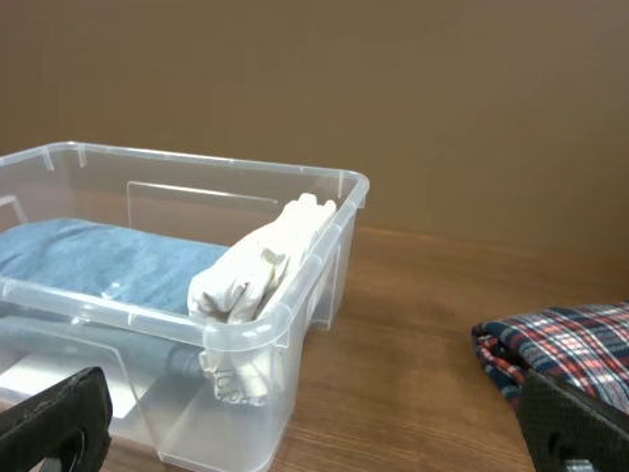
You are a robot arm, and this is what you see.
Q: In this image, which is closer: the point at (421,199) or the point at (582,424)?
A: The point at (582,424), it seems.
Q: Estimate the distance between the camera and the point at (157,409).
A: 25.7 centimeters or so.
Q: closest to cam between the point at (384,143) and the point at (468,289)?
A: Looks like the point at (468,289).
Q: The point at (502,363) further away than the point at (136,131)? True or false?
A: false
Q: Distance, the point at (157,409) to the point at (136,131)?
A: approx 54.8 centimeters
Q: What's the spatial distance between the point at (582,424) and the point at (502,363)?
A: About 29.9 centimeters.
